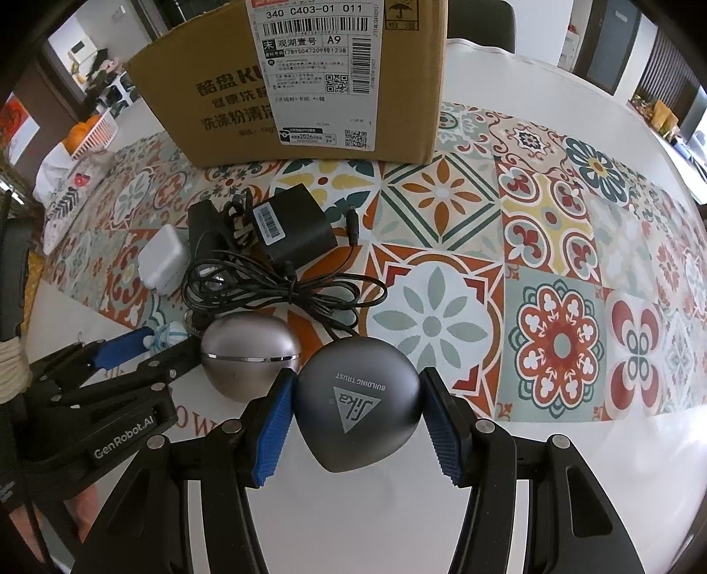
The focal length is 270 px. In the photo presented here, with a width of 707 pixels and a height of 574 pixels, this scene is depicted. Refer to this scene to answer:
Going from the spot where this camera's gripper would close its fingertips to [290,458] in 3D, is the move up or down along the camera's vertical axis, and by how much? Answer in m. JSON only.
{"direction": "down", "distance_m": 0.055}

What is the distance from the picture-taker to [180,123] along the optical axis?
0.157 metres

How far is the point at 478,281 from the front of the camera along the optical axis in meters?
0.159

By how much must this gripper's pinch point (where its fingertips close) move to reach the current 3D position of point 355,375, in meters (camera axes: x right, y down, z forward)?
(-0.002, -0.010, -0.030)

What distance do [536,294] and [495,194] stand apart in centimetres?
8.3

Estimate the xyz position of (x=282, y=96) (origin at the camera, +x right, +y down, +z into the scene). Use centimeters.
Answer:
(-5.0, -13.9, 13.8)

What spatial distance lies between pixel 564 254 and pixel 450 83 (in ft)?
0.809

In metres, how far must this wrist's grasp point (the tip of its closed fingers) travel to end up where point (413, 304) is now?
0.057

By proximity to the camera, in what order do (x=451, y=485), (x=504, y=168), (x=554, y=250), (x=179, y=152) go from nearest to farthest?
(x=451, y=485) → (x=554, y=250) → (x=504, y=168) → (x=179, y=152)

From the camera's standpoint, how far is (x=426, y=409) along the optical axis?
0.101 meters

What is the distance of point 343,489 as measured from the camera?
0.131 meters

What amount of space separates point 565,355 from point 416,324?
4.12 inches

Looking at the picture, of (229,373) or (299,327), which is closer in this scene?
(229,373)

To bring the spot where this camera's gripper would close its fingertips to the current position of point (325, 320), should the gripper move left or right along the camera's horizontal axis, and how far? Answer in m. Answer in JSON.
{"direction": "left", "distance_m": 0.019}

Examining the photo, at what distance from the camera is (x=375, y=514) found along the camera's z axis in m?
0.124

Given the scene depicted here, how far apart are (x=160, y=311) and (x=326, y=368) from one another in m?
0.169

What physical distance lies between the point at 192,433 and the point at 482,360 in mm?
196

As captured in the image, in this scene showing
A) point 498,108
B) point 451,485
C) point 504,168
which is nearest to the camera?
point 451,485

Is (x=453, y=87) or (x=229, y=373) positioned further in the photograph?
(x=453, y=87)

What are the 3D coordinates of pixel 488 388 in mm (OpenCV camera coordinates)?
(76, 48, 139)

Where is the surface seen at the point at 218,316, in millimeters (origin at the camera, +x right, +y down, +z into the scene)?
(-86, 8, 153)

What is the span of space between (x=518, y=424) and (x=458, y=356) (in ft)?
0.191

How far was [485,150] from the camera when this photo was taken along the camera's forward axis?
19.2cm

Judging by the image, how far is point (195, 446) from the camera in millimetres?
64

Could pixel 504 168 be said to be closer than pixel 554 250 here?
No

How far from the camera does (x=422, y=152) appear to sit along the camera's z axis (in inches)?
6.81

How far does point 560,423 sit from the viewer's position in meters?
0.124
